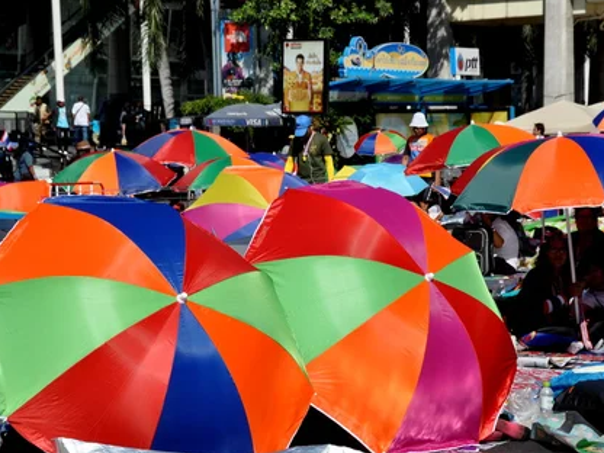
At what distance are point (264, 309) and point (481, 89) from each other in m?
26.1

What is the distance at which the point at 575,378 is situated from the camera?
948 cm

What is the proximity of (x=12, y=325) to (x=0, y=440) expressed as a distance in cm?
105

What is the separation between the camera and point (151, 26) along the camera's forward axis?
34.2m

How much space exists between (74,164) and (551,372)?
8956 mm

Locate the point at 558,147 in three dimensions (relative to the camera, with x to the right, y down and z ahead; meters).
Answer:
(2.28, -0.71, 11.46)

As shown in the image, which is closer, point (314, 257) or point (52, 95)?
point (314, 257)

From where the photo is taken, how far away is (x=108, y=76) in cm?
4418

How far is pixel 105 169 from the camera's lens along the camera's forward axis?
17.3 meters

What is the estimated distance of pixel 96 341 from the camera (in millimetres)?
7118

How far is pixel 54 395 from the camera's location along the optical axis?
7.02m

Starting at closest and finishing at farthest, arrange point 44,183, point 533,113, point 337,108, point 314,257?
point 314,257 → point 44,183 → point 533,113 → point 337,108

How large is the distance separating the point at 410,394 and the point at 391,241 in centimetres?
112

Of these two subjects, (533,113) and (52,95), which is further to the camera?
(52,95)

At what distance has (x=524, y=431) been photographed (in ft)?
28.1

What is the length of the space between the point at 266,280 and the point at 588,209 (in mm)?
5559

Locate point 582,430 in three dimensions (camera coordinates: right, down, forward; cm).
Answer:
(187, 136, 853)

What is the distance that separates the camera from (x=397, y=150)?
86.2 ft

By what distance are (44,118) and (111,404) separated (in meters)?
29.4

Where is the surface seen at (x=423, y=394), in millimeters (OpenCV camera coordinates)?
(765, 1058, 8101)

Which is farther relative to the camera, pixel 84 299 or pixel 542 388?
pixel 542 388

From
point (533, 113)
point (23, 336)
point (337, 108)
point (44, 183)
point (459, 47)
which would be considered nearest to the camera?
point (23, 336)

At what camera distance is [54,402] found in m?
7.02
